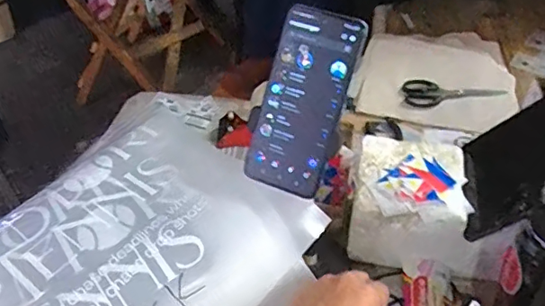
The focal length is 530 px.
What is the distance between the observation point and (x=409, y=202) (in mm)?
651

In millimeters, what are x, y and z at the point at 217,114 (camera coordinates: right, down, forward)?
(-105, -73, 1008)

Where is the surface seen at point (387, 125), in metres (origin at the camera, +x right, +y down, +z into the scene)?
(0.202, -0.048, 0.935)

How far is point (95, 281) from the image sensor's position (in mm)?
534

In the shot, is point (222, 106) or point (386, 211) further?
point (222, 106)

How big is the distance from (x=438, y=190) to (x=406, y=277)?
12.4cm

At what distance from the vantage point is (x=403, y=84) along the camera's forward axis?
100.2 cm

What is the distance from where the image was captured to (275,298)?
0.565m

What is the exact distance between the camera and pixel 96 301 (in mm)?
522

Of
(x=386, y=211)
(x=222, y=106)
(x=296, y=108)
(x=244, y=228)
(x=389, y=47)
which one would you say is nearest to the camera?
(x=296, y=108)

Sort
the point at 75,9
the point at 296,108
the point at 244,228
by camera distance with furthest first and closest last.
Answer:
the point at 75,9 → the point at 244,228 → the point at 296,108

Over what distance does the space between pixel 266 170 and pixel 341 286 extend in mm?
135

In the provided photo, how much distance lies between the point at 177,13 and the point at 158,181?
204.1 centimetres

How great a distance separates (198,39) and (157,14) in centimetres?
25.3

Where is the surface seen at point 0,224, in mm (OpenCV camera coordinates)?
(-329, 87, 642)

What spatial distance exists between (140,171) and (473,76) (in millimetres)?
674

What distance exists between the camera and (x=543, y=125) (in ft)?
2.147

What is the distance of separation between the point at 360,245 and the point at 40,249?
0.389m

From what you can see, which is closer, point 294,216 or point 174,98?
point 294,216

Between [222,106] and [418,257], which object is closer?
[418,257]

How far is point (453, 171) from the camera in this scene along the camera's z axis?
69.3 cm

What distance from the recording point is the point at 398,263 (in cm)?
70.4

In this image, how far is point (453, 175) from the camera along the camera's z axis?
0.687 meters
